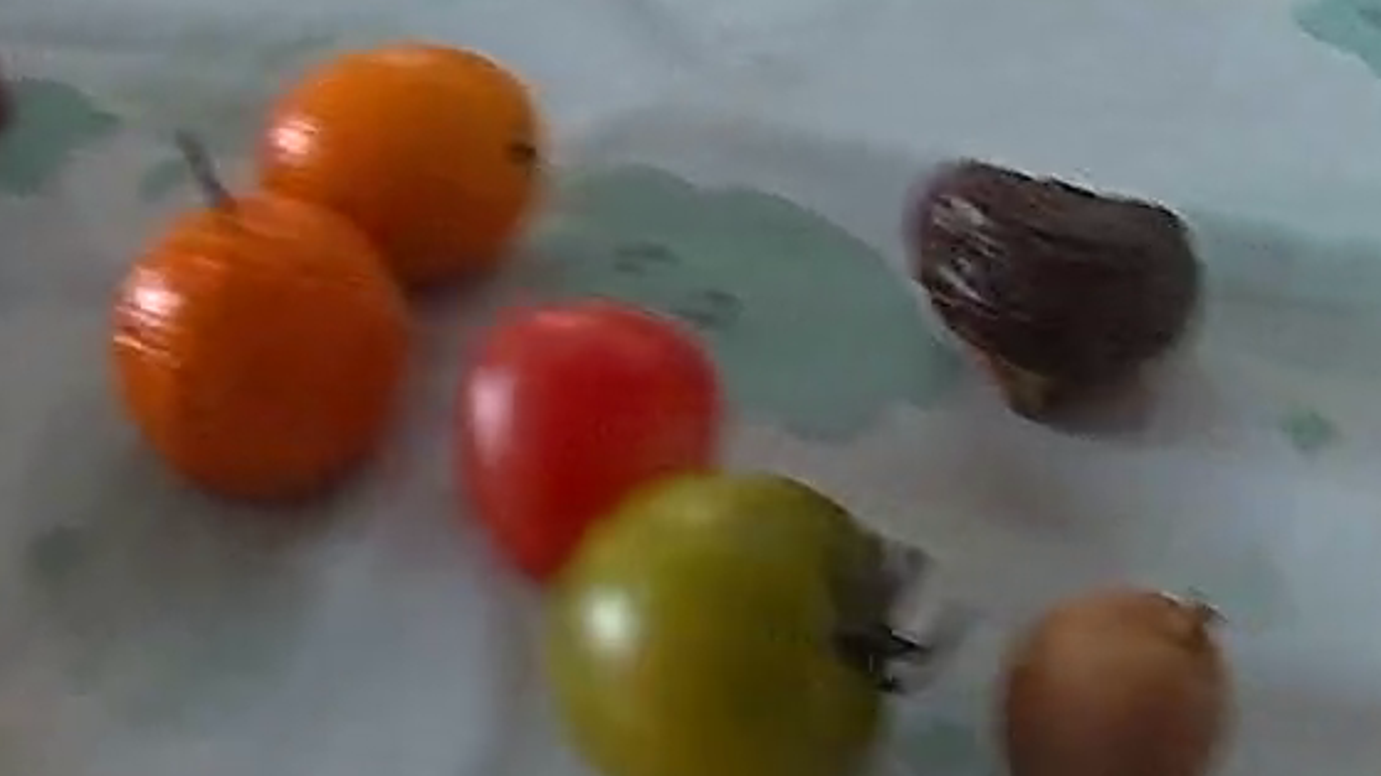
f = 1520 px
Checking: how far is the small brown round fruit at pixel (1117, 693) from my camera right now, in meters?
~0.15 m
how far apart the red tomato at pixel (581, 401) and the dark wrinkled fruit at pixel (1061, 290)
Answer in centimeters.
~6 cm
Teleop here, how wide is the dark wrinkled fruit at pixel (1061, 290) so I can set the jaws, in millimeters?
~34 mm
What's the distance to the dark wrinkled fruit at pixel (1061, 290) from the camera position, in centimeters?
~18 cm
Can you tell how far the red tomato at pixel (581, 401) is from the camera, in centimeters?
~17 cm
